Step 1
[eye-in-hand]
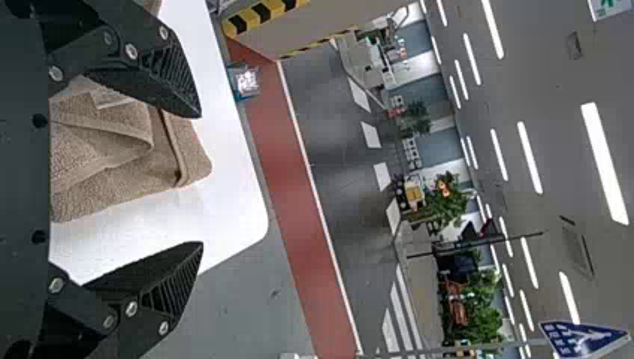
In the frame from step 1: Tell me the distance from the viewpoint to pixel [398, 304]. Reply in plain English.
Roughly 5.11 m from the viewpoint.
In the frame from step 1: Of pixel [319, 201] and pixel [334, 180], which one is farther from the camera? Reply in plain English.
Probably pixel [334, 180].
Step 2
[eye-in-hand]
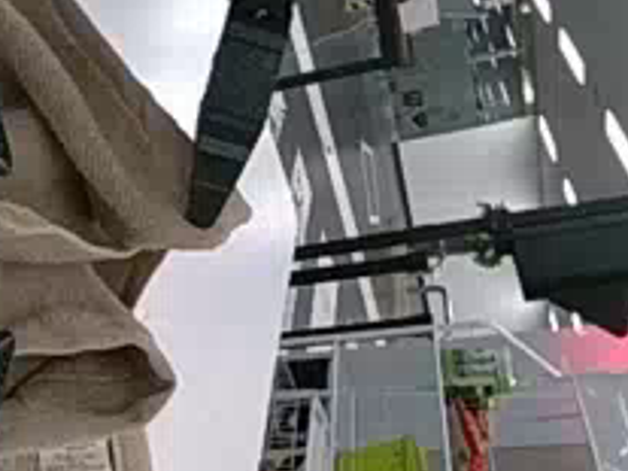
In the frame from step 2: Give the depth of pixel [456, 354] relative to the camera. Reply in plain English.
I'd say 1.82 m.
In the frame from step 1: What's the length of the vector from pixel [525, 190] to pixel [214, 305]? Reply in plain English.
I'd say 6.83 m.
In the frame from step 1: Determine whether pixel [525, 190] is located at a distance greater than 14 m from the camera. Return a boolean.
false
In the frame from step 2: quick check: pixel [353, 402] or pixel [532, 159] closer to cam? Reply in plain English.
Going with pixel [353, 402].
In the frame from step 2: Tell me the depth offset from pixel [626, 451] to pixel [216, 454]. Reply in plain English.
Around -1.17 m, I think.
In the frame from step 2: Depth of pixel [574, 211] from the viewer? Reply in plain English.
2.04 m or so.
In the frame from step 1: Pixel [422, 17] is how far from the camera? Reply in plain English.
It's 10.93 m away.
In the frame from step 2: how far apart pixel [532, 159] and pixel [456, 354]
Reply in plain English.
About 6.13 m.
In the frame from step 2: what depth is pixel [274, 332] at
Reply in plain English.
0.75 m from the camera.
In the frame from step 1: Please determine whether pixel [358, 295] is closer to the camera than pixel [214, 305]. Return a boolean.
false
